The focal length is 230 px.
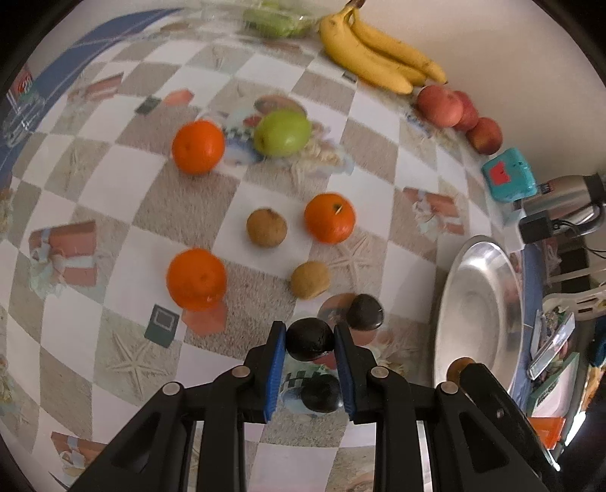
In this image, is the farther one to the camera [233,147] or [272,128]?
[233,147]

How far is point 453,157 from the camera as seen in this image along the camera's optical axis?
273mm

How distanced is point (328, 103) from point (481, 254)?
24.9cm

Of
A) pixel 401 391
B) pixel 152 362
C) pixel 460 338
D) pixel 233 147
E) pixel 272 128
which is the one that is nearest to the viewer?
pixel 401 391

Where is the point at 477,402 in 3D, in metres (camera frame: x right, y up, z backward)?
(0.096, -0.077, -0.088)

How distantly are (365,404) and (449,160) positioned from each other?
338 mm

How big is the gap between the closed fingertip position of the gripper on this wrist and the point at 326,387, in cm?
4.7

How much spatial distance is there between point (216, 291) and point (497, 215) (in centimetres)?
43.2

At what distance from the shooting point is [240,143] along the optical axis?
17.0cm

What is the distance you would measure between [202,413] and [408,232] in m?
0.215

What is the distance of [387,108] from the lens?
240mm

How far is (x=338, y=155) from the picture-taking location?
19.8cm

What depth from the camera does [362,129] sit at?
215 mm

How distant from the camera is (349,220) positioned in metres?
0.156

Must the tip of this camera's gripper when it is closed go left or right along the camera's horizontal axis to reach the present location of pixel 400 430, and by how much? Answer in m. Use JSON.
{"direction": "right", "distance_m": 0.027}

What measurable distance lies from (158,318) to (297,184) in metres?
0.145

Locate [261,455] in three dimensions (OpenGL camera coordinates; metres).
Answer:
(-0.034, -0.142, -0.130)

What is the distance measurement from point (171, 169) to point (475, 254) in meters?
0.318

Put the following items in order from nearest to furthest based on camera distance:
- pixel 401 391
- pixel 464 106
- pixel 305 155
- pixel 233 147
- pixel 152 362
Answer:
1. pixel 401 391
2. pixel 152 362
3. pixel 233 147
4. pixel 305 155
5. pixel 464 106

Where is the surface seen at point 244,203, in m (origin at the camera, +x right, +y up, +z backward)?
(-0.046, 0.046, -0.163)

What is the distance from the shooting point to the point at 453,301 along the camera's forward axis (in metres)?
0.215

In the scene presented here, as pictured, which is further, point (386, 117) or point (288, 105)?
point (386, 117)

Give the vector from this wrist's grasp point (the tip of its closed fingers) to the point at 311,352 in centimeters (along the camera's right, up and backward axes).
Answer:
(0.3, -1.0, 1.6)

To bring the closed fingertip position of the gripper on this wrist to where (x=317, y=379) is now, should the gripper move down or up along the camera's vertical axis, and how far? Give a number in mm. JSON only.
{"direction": "down", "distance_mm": 42}

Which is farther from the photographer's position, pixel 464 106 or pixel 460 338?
pixel 464 106

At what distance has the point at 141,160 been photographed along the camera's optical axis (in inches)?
5.47

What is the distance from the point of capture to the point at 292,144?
0.513 feet
